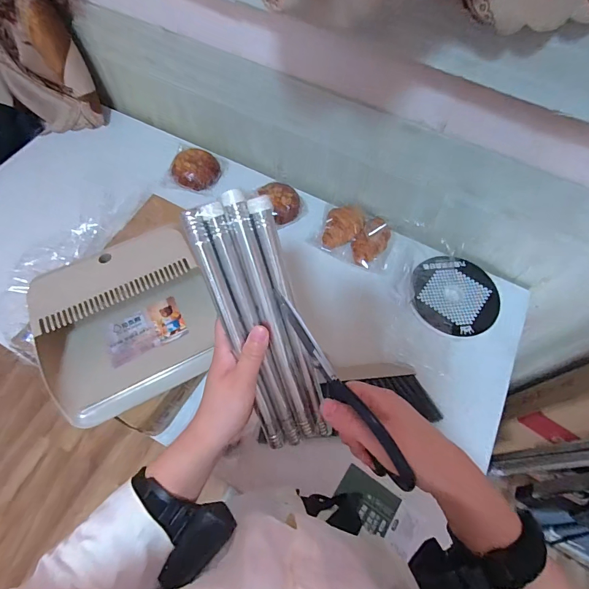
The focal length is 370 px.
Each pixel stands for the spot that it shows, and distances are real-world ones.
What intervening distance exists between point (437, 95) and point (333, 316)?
400 millimetres

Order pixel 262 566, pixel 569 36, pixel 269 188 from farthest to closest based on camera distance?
pixel 269 188, pixel 569 36, pixel 262 566

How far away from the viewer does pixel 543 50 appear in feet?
1.42

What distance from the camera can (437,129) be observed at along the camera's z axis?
592 mm

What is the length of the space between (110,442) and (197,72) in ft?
3.75

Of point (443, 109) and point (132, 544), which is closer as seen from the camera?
point (132, 544)

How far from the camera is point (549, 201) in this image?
0.61 meters

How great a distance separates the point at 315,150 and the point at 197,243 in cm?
50.5

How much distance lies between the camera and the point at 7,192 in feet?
2.79

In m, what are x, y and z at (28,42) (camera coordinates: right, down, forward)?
(-0.567, -0.537, 0.782)

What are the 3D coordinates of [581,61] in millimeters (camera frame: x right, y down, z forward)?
(332, -269, 424)

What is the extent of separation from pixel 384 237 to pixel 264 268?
45.5 centimetres

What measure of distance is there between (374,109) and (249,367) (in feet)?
1.69

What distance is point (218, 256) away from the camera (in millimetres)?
334

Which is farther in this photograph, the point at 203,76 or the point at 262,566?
the point at 203,76

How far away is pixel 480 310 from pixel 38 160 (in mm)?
1050

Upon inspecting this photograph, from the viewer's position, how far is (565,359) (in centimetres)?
87.3

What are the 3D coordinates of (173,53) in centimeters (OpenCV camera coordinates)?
(-24.6, -49.2, 74.9)

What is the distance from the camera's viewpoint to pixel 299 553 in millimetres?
264

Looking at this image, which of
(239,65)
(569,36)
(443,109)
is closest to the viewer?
(569,36)

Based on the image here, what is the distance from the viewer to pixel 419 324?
69.9 centimetres

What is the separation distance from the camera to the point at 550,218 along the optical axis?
638 millimetres

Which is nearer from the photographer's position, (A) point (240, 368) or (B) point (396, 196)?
(A) point (240, 368)
